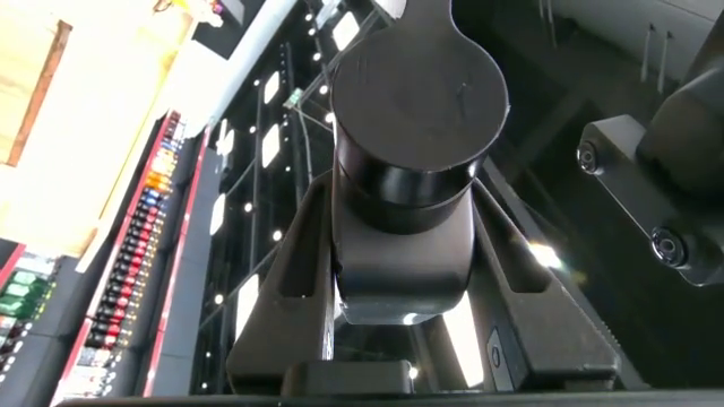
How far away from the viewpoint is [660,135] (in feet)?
0.591

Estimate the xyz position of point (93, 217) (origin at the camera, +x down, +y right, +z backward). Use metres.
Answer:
(0.034, -0.569, -0.775)

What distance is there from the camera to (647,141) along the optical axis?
0.186 meters

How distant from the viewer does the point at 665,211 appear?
0.174 meters

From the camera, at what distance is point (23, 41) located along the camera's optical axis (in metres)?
0.533

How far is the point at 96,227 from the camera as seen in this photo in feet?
2.582

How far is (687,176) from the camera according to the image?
6.76 inches

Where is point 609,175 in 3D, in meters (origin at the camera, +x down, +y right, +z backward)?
(-0.015, 0.139, -0.205)

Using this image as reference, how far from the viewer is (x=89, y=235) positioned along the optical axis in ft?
2.623

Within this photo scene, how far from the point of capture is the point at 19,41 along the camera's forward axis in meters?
0.533

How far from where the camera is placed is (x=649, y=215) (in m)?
0.182

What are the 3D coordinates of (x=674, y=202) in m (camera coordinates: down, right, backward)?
(0.001, 0.147, -0.171)
